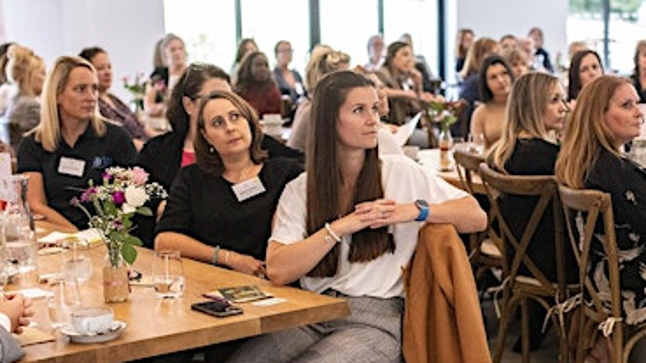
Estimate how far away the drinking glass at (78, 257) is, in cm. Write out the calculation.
Edge pixels: (77, 237), (78, 282)
Real size ≈ 11.2 cm
Size in the image = √((78 - 77)² + (282 - 237)²) = 45 px
Focal length ≈ 1120 px
Depth = focal length × real size / size in the image = 1120 × 11.2 / 45 = 278.8 cm
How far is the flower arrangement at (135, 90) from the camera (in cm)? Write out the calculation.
Edge pixels: (137, 73), (137, 107)
Real size ≈ 24.5 cm
Size in the image = 107 - 73 = 34 px
Depth = focal length × real size / size in the image = 1120 × 24.5 / 34 = 807.1 cm
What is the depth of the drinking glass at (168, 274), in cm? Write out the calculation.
Edge pixels: (168, 251), (168, 297)
Real size ≈ 11.4 cm
Size in the image = 297 - 251 = 46 px
Depth = focal length × real size / size in the image = 1120 × 11.4 / 46 = 277.6 cm
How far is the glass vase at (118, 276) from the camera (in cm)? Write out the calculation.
Edge pixels: (115, 250), (117, 303)
Real size ≈ 12.7 cm
Size in the image = √((117 - 115)² + (303 - 250)²) = 53 px
Depth = focal length × real size / size in the image = 1120 × 12.7 / 53 = 268.4 cm
